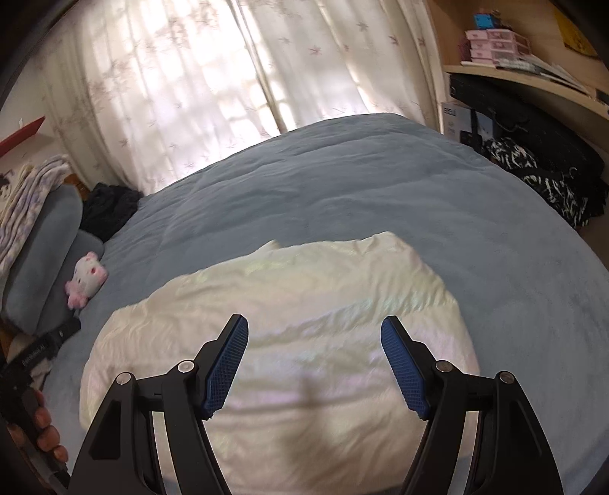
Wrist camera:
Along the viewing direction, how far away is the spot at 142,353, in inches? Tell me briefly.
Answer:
11.6 inches, roughly.
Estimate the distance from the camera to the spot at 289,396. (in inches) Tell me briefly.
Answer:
Roughly 8.7 inches from the viewpoint.
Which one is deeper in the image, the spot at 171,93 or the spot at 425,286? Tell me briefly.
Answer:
The spot at 171,93 sits farther back.
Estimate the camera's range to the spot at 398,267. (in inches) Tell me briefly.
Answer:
Looks like 11.9 inches.
